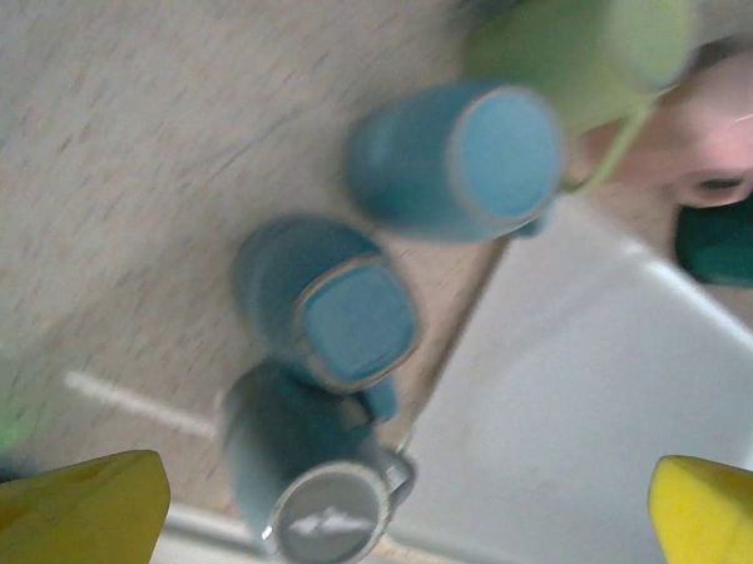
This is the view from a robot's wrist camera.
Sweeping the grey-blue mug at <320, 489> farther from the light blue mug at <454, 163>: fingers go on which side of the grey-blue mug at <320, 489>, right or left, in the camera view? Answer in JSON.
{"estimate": "right"}

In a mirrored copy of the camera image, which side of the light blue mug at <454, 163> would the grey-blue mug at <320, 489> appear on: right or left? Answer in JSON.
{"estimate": "right"}

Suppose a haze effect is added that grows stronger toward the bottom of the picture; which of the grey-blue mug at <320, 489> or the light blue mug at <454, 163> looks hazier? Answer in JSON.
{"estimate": "the grey-blue mug"}

